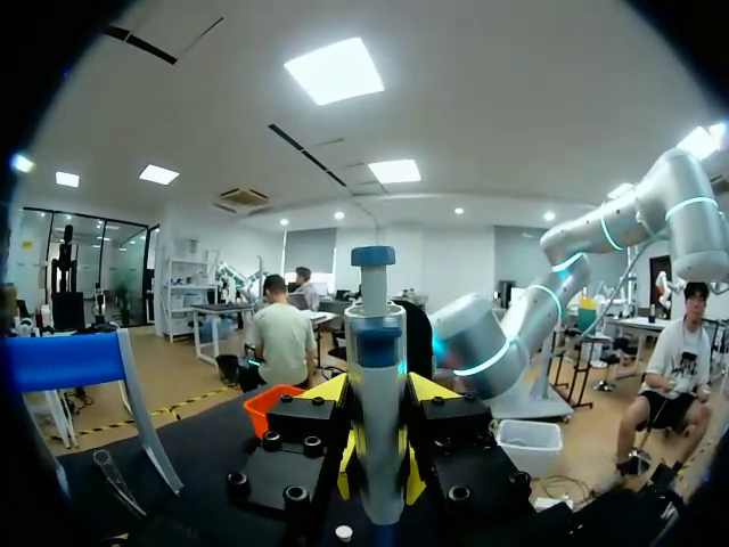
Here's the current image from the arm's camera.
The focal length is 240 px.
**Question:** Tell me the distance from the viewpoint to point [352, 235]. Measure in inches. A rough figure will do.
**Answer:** 223 inches

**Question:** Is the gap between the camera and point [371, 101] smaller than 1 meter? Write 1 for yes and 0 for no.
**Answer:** 0

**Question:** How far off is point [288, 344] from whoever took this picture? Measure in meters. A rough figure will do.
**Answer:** 1.50 meters

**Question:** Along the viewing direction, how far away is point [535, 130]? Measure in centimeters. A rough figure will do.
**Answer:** 161 centimeters

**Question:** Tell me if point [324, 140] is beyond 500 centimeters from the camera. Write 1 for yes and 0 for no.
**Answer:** 0

